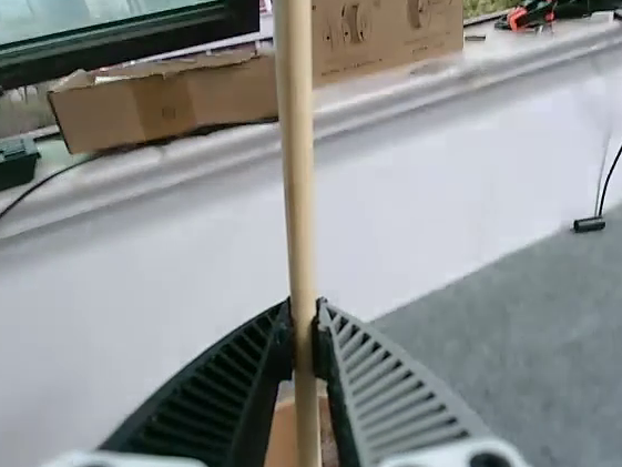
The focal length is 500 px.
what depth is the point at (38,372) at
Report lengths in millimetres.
About 437 mm from the camera.
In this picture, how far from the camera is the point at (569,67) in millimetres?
Approximately 573 mm.
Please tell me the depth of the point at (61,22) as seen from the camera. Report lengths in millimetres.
I'd estimate 602 mm.
